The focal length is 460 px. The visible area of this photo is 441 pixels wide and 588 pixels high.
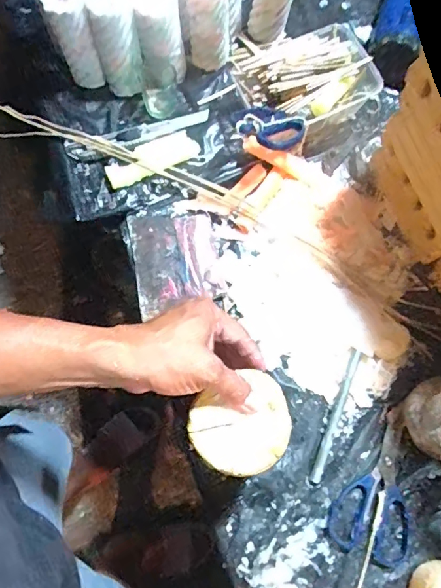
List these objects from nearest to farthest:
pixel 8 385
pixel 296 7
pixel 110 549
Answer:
pixel 8 385, pixel 296 7, pixel 110 549

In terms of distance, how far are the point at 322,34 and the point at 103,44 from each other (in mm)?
279

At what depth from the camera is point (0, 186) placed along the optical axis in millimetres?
1396

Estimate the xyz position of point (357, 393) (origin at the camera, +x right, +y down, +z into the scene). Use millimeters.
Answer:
(164, 120, 548)

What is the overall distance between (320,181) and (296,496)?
0.388 m

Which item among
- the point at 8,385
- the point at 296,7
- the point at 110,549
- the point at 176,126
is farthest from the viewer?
the point at 110,549

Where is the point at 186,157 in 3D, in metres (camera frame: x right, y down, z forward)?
(-0.045, -0.183, 0.613)

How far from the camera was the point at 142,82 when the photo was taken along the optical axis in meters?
0.617

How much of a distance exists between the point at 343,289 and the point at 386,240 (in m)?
0.086

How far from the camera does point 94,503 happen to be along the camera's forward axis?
3.785ft

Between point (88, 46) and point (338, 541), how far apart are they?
0.661m

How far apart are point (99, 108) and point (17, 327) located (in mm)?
413

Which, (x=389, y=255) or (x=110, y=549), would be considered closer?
(x=389, y=255)

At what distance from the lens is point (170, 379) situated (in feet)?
1.163

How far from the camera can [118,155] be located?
60.4cm

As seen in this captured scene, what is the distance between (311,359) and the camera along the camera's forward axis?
0.556m

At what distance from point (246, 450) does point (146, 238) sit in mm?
304

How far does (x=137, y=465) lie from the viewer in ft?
3.889

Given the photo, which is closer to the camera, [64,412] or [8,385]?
[8,385]

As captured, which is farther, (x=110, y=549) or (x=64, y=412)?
(x=64, y=412)

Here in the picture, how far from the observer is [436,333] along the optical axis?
21.84 inches

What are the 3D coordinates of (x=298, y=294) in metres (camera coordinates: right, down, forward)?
(0.096, 0.000, 0.569)

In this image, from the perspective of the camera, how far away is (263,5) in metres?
0.619
